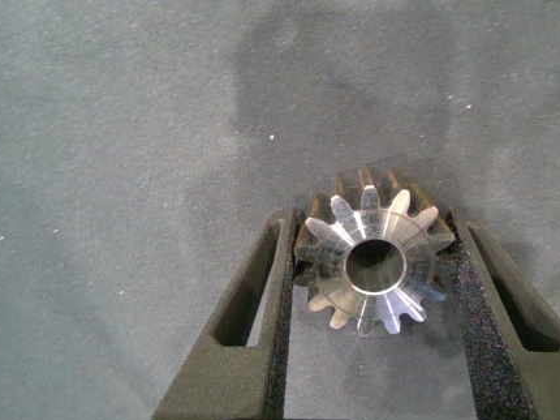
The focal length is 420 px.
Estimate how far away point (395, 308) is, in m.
0.118
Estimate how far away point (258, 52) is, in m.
0.116
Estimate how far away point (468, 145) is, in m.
0.125
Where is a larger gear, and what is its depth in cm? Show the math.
Location: (362, 241)
Edges: (378, 194), (382, 321)
Size in the image = √((382 − 378)² + (321 − 194)²) = 127 px
Actual size ≈ 3.5 cm
Distance = focal length × actual size ÷ size in the image = 420 × 3.5 ÷ 127 = 11.6 cm
